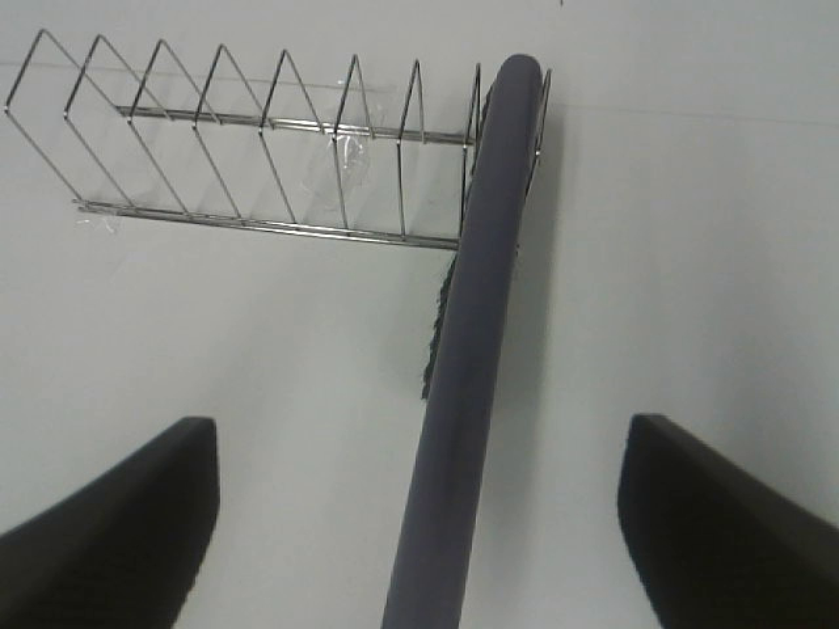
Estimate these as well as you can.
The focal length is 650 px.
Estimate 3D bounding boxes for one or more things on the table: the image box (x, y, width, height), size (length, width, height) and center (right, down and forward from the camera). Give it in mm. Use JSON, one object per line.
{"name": "metal wire rack", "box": [4, 29, 481, 220], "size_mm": [342, 147, 60], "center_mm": [-130, -138, 442]}

